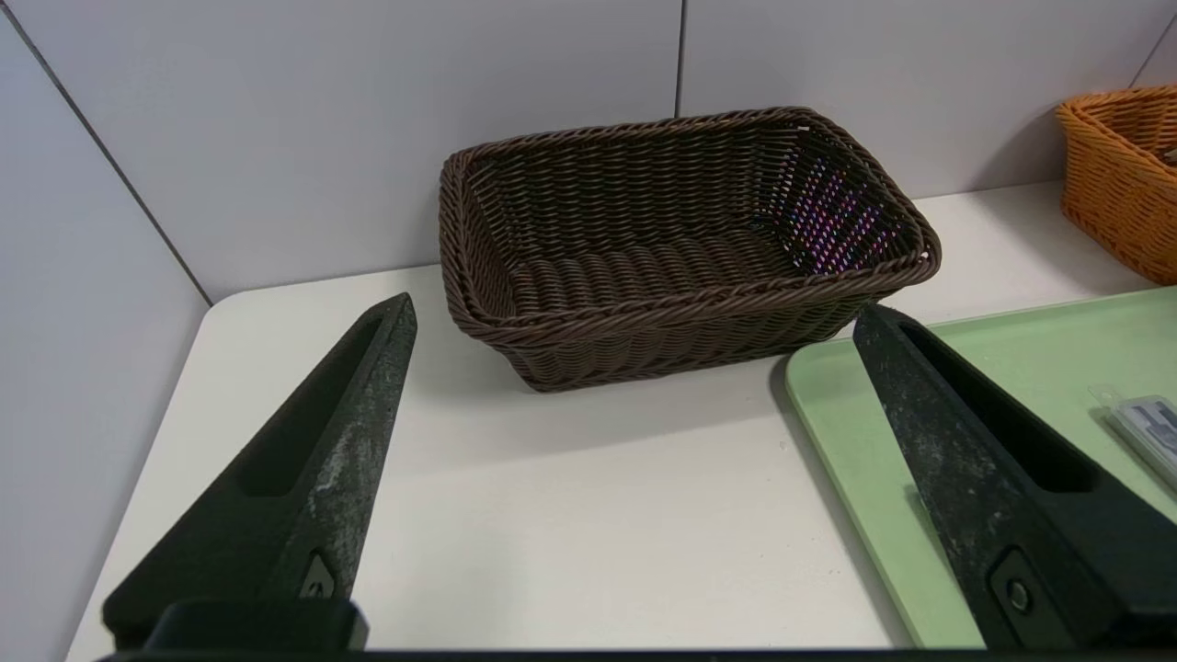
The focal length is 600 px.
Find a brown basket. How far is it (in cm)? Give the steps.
Location: (679, 339)
Endpoints: (443, 278), (917, 207)
Apparent size = √((917 - 443)² + (278 - 207)²) = 479 px
Physical size ≈ 29.9 cm
Depth = focal length · physical size / apparent size = 600 · 29.9 / 479 = 37.5 cm
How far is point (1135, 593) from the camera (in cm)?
6.2
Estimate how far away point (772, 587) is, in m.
0.31
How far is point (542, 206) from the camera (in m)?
0.47
